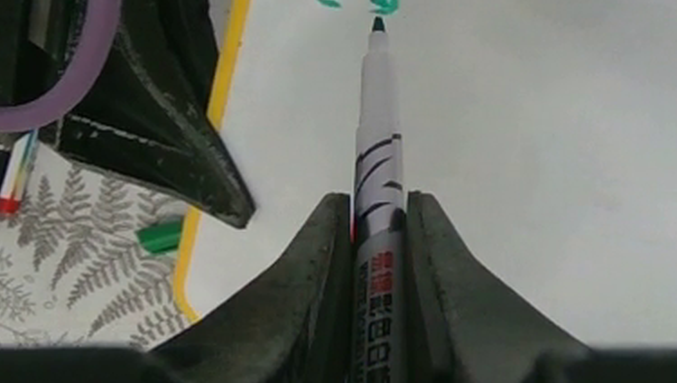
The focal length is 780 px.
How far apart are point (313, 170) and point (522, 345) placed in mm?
216

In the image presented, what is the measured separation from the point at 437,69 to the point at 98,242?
229 millimetres

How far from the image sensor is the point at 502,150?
0.867 ft

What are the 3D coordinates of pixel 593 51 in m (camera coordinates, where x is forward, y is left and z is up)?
(0.232, -0.078, 0.043)

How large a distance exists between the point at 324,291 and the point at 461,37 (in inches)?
6.38

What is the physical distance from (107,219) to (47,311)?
0.05m

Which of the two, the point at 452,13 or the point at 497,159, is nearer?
the point at 452,13

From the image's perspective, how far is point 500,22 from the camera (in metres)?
0.23

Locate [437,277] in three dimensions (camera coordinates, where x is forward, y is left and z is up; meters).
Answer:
(0.101, -0.013, -0.011)

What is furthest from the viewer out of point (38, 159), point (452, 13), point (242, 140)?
point (38, 159)

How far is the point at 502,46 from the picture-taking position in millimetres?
240

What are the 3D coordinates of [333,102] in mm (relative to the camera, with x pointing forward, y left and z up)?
(272, 2, 32)

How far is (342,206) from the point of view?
136mm

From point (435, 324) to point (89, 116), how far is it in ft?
0.78

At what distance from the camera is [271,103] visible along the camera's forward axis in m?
0.28

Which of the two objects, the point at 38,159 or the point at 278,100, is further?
the point at 38,159

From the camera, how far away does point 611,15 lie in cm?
22.3

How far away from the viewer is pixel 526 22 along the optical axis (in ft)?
0.76

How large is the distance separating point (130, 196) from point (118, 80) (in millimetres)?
136

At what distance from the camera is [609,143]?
0.25m

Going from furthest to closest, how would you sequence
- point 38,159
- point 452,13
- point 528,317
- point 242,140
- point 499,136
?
point 38,159 → point 242,140 → point 499,136 → point 452,13 → point 528,317

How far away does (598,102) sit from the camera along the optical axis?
0.24 metres
